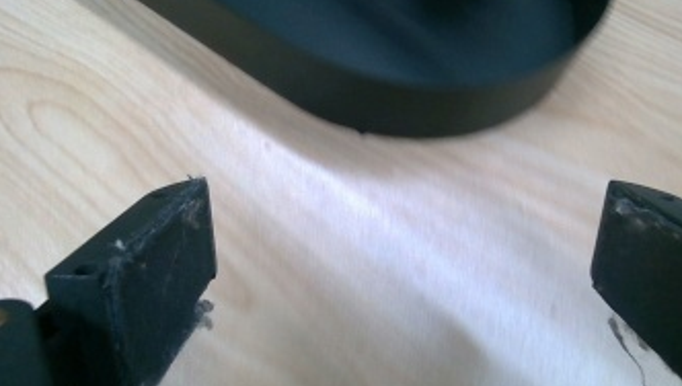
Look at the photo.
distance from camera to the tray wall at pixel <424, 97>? The image puts the tray wall at pixel <424, 97> at a depth of 13.3 centimeters.
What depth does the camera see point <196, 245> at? From the lens, point <196, 245> is about 9.0 centimeters away.
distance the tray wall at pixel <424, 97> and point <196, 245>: Measured point to point, the tray wall at pixel <424, 97> and point <196, 245> are 8.0 centimeters apart.
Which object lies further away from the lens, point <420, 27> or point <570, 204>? Comparing point <570, 204> and point <420, 27>, the more distant object is point <420, 27>.
